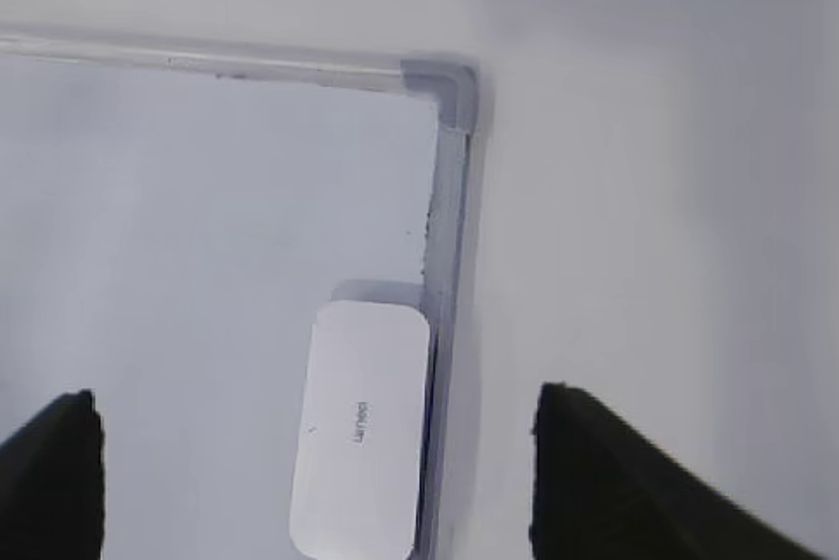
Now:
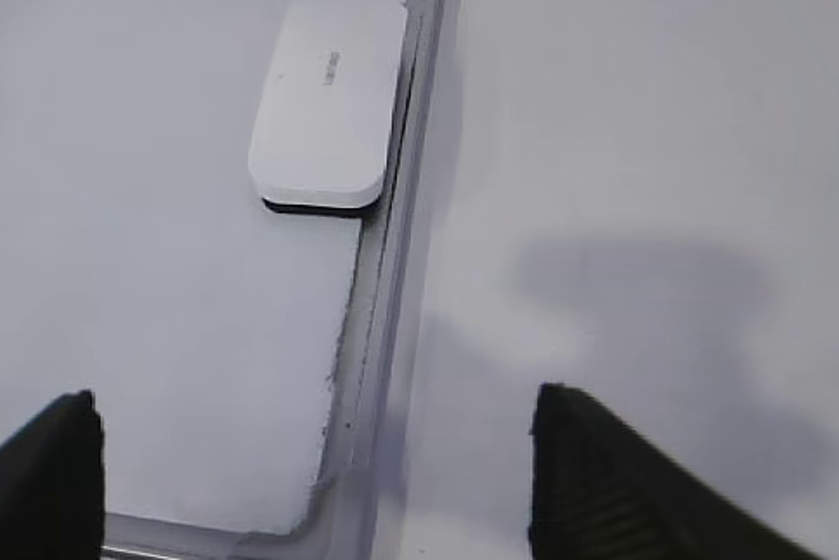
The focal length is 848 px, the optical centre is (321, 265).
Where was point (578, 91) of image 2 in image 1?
[588, 384]
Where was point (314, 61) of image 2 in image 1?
[343, 405]
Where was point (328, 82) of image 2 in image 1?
[358, 440]
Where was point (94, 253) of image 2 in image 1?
out of view
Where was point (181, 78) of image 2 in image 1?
[215, 373]
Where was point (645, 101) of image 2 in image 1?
[651, 398]
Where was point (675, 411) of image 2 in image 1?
out of view
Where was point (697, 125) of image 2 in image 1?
[697, 430]
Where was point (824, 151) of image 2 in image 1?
[810, 464]
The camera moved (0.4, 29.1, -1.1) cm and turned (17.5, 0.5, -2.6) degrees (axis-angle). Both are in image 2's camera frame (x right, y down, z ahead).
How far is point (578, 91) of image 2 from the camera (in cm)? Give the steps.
In image 1: (588, 384)
Lens distortion: small
With the camera's turn undone = (588, 384) rotated by (-17.5, -0.5, 2.6) degrees = (593, 682)
Shift in y = 682 - 91 = 591 px
Pixels from centre = 682 - 265 = 417 px
Depth = (focal length * move down - pixels from centre * move ahead) / shift = (848 * 29.1 - 417 * (-1.1)) / 591 = (24676.8 - (-458.7)) / 591 = 25135.5 / 591 = 42.5 cm
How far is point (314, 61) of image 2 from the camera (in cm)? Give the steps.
In image 1: (343, 405)
Lens distortion: small
With the camera's turn undone = (343, 405) rotated by (-17.5, -0.5, 2.6) degrees = (324, 695)
Shift in y = 695 - 61 = 634 px
Pixels from centre = 695 - 265 = 430 px
Depth = (focal length * move down - pixels from centre * move ahead) / shift = (848 * 29.1 - 430 * (-1.1)) / 634 = (24676.8 - (-473)) / 634 = 25149.8 / 634 = 39.7 cm
